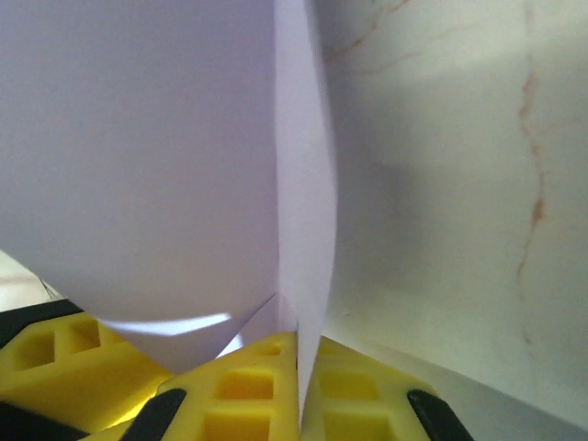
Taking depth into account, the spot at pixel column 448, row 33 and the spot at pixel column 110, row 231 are 78mm apart.
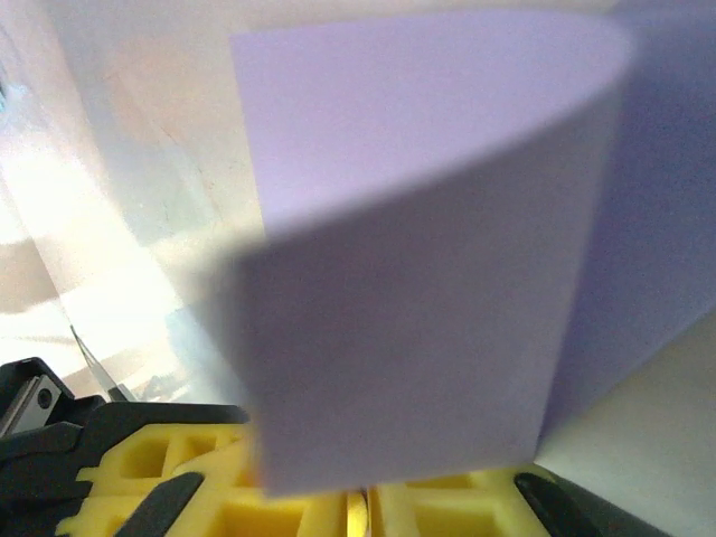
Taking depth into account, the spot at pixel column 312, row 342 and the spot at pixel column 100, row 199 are 195mm apart.
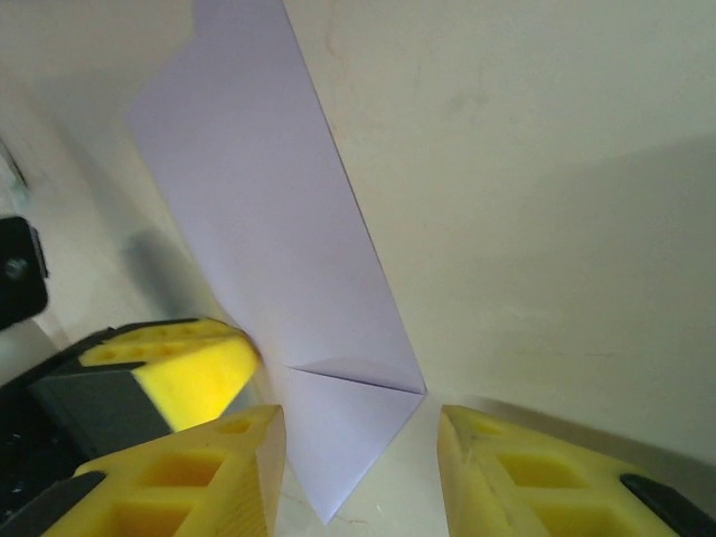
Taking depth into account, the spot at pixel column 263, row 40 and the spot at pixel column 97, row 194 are 178mm apart.
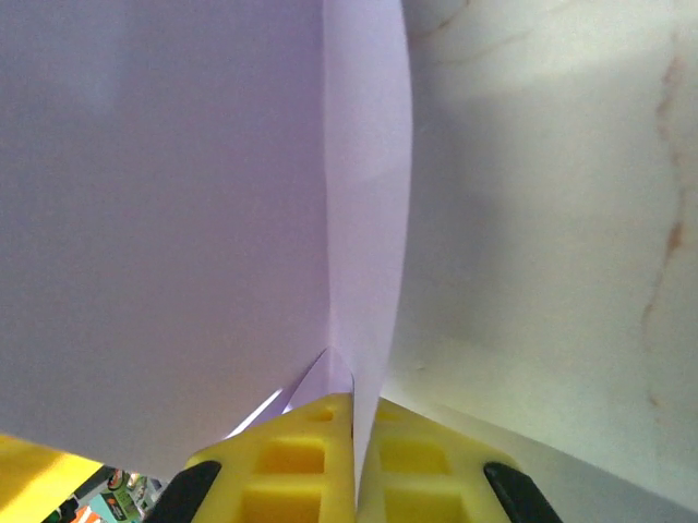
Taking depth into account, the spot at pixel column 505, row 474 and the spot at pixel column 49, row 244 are 90mm apart.
